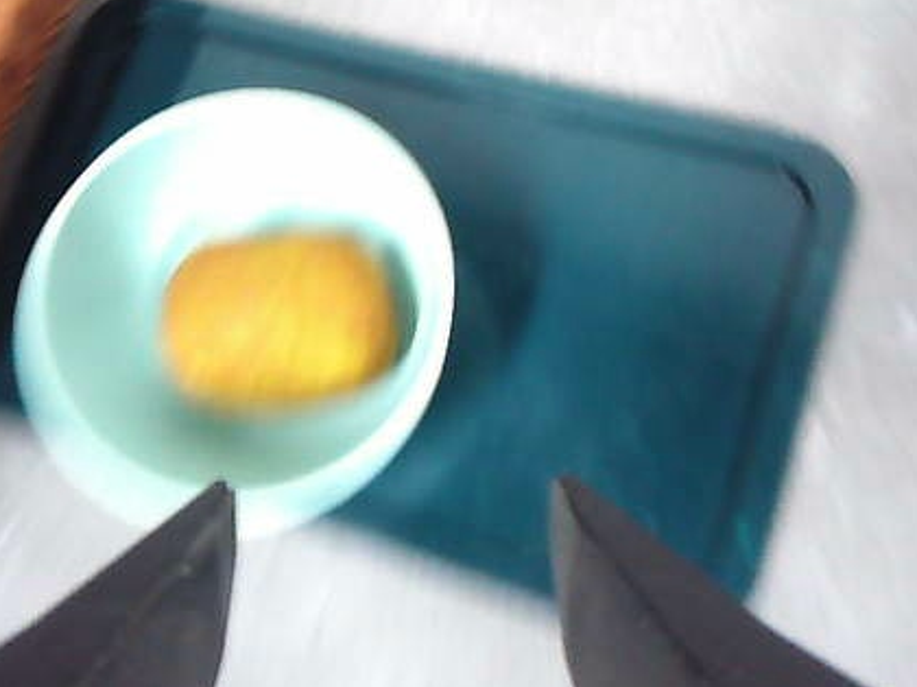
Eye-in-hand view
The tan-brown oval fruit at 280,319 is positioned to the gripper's left.
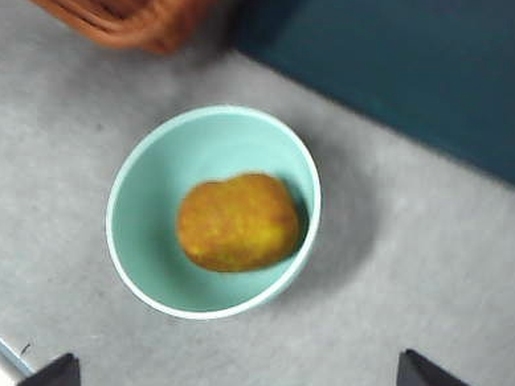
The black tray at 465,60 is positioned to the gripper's right.
